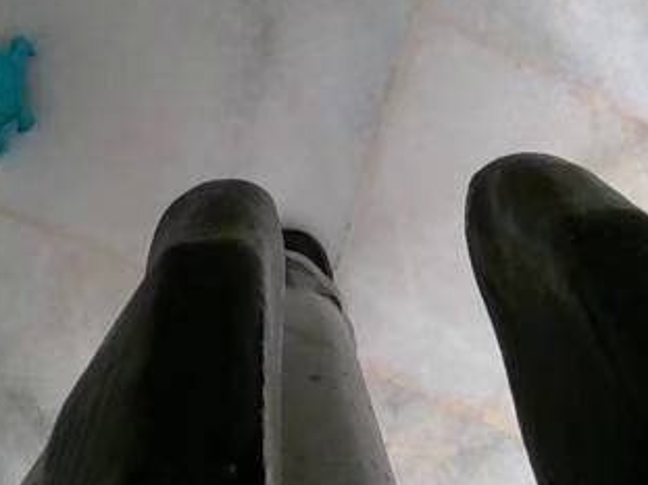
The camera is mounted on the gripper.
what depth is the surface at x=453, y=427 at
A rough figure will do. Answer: Roughly 64 cm
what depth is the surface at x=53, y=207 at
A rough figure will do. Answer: Roughly 63 cm
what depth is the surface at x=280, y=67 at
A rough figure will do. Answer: Roughly 63 cm
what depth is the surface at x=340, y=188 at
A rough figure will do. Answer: Roughly 63 cm
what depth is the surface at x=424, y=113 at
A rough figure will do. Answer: Roughly 63 cm
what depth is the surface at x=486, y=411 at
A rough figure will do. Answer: Roughly 64 cm
